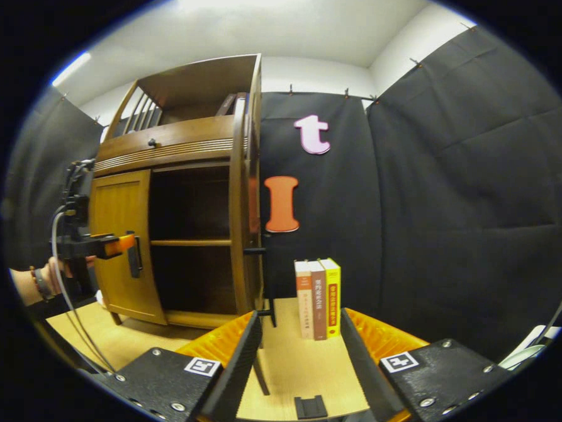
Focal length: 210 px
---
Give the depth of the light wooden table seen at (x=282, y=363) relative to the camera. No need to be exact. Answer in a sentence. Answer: The depth of the light wooden table seen at (x=282, y=363) is 412 mm.
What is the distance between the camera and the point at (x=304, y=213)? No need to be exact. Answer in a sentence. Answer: By my estimate, the point at (x=304, y=213) is 1056 mm from the camera.
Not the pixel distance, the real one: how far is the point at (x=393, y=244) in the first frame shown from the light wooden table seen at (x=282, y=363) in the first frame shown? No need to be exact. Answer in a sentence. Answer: A straight line from the point at (x=393, y=244) in the first frame shown to the light wooden table seen at (x=282, y=363) in the first frame shown would be 861 mm long.
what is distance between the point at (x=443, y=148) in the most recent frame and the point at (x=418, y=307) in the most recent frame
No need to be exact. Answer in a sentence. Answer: The straight-line distance between the point at (x=443, y=148) in the most recent frame and the point at (x=418, y=307) in the most recent frame is 856 mm.
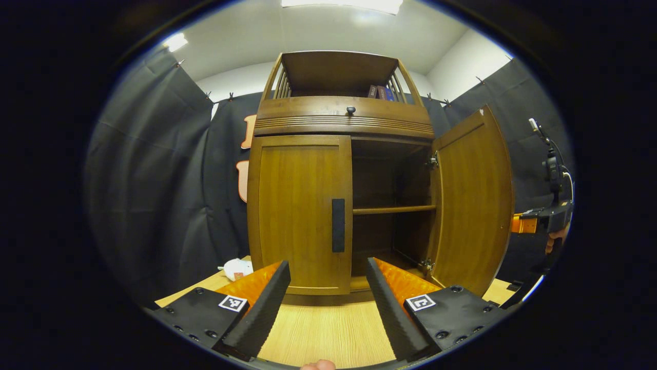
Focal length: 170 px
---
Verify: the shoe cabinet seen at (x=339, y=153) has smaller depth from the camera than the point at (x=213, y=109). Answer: yes
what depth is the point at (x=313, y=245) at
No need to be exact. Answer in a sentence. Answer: Relative to the camera, the point at (x=313, y=245) sits at a depth of 408 mm.
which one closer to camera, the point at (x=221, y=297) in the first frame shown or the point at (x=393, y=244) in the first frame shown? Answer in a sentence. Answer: Between the point at (x=221, y=297) in the first frame shown and the point at (x=393, y=244) in the first frame shown, the lens is nearest to the point at (x=221, y=297) in the first frame shown.
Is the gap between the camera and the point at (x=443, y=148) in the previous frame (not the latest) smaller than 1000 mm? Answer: yes
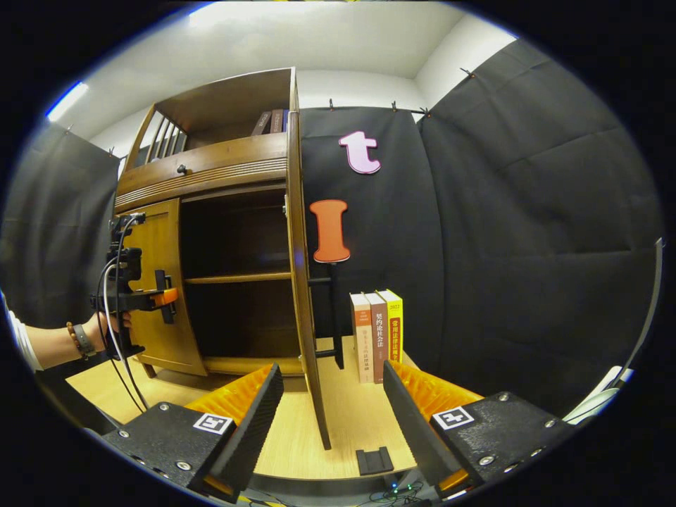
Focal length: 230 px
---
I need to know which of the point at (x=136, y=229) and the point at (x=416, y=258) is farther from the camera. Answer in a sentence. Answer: For the point at (x=136, y=229) versus the point at (x=416, y=258), the deeper object is the point at (x=416, y=258).
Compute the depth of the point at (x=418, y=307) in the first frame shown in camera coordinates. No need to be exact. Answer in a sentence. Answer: The point at (x=418, y=307) in the first frame shown is at a depth of 700 mm.
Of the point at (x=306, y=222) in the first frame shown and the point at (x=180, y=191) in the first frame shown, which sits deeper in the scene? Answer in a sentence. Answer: For the point at (x=306, y=222) in the first frame shown versus the point at (x=180, y=191) in the first frame shown, the deeper object is the point at (x=306, y=222) in the first frame shown.
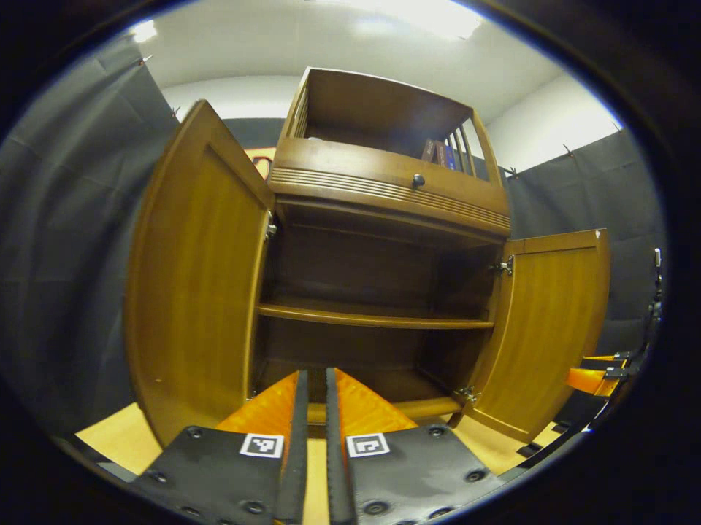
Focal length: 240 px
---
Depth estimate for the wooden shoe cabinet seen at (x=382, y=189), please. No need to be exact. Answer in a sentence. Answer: By my estimate, the wooden shoe cabinet seen at (x=382, y=189) is 440 mm from the camera.
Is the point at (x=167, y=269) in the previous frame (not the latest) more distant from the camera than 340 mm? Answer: yes
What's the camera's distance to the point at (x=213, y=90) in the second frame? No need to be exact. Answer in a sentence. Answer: The point at (x=213, y=90) in the second frame sits 1184 mm from the camera.
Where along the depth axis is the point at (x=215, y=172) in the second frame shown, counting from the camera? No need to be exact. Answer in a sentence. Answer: The z-distance from the camera to the point at (x=215, y=172) in the second frame shown is 971 mm.
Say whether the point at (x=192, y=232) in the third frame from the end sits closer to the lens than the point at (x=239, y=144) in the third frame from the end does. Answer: yes
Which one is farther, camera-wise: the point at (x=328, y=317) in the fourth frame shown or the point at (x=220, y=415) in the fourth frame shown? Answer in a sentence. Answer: Ranking the point at (x=328, y=317) in the fourth frame shown and the point at (x=220, y=415) in the fourth frame shown by depth, the farther comes out as the point at (x=328, y=317) in the fourth frame shown.
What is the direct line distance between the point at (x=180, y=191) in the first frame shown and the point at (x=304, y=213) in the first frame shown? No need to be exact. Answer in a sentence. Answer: The distance separating the point at (x=180, y=191) in the first frame shown and the point at (x=304, y=213) in the first frame shown is roughly 636 mm.
